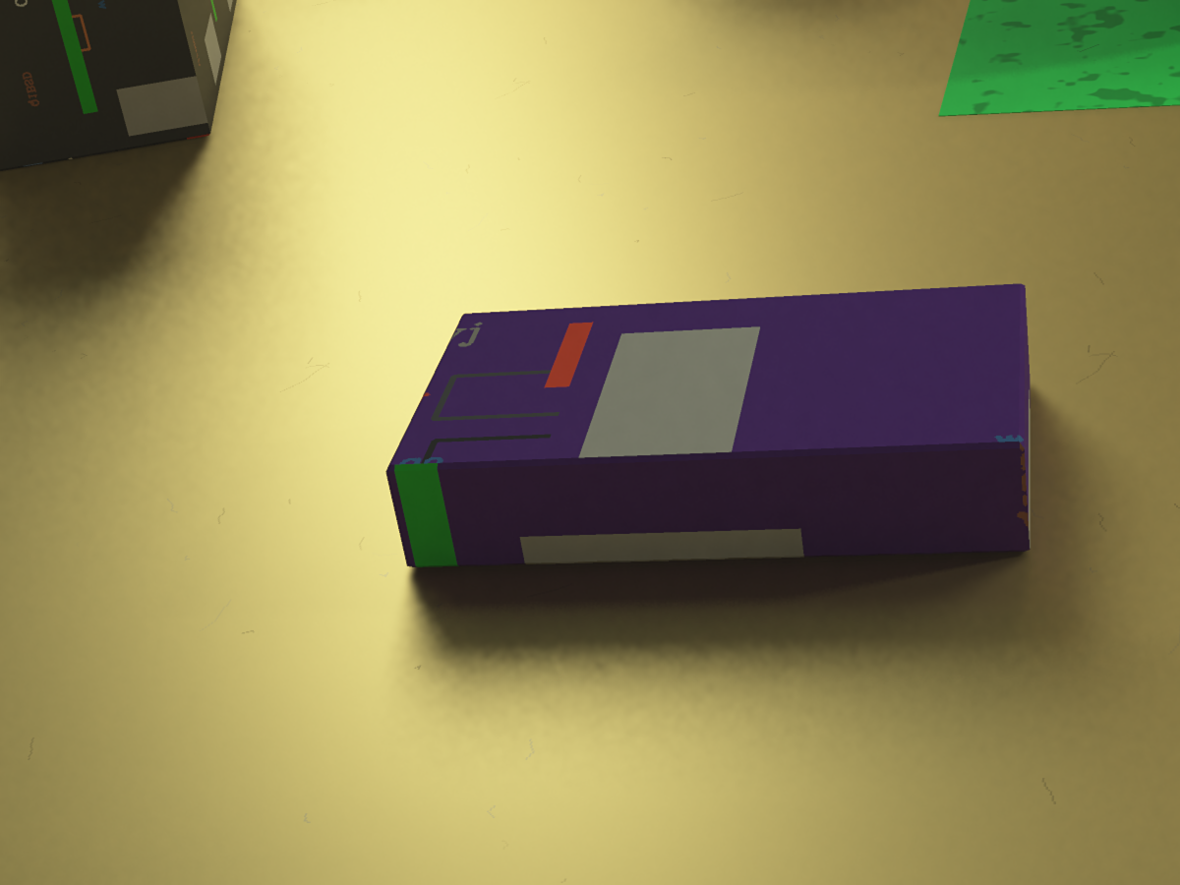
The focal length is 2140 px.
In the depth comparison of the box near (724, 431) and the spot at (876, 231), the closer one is the box near (724, 431).
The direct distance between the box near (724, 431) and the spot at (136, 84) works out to 10.5 inches.
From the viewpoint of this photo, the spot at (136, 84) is 21.9 inches away.
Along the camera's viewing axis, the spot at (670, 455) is 13.5 inches out.
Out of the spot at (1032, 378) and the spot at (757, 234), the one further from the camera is the spot at (757, 234).
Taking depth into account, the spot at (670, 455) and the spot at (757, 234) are 5.1 inches apart.
